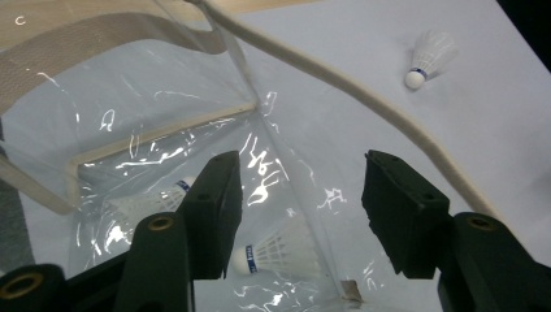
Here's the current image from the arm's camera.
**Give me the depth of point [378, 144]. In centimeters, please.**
37.4 centimeters

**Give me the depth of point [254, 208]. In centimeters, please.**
30.6 centimeters

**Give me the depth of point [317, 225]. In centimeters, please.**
31.6 centimeters

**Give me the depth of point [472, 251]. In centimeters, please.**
5.8 centimeters

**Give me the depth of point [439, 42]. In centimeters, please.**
39.7 centimeters

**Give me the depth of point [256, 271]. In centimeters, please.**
28.7 centimeters

